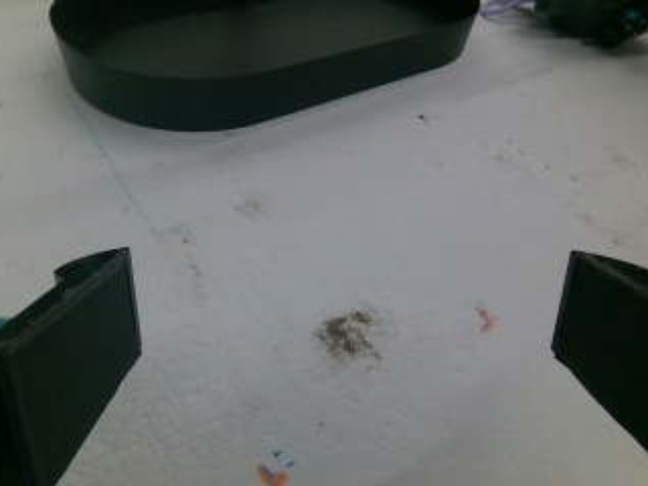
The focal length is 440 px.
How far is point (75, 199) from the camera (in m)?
0.185
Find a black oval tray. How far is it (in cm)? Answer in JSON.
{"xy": [258, 92], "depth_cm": 22.2}
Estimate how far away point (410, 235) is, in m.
0.192
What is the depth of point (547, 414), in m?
0.146
